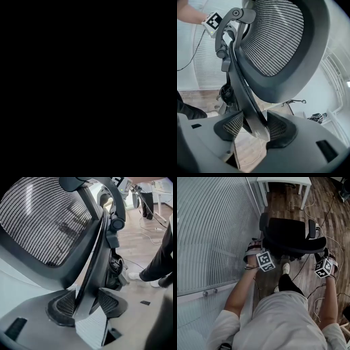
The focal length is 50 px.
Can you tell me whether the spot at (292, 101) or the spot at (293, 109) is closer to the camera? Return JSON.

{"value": "spot at (292, 101)"}

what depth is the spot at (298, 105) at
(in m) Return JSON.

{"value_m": 2.53}

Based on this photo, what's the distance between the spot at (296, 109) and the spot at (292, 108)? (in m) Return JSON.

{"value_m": 0.25}

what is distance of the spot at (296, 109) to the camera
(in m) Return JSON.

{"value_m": 2.56}

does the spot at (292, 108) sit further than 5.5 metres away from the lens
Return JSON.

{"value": false}

